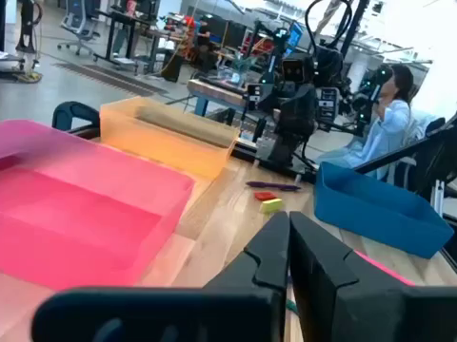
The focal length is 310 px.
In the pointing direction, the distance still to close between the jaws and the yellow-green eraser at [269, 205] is forty centimetres.
